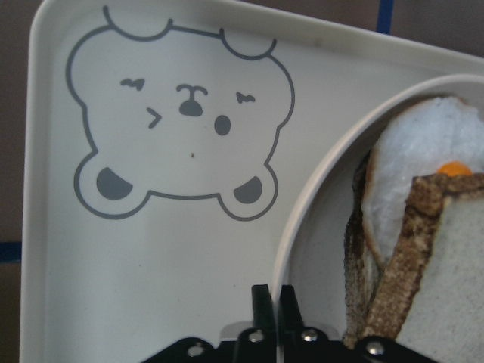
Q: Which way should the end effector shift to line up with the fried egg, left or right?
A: right
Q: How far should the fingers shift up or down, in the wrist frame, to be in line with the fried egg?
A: 7.8 centimetres up
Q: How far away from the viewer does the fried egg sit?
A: roughly 17.4 centimetres
